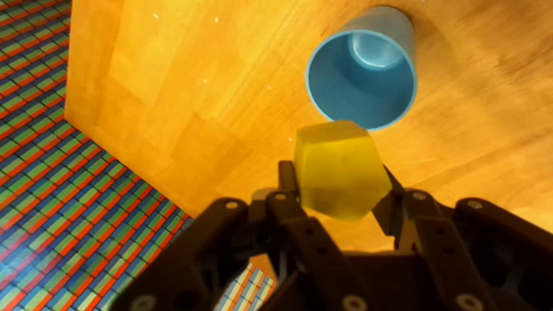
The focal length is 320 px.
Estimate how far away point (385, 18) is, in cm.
22.7
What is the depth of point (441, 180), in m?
0.343
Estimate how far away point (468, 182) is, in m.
0.330
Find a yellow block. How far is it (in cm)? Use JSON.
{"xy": [344, 184], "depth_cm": 13.9}
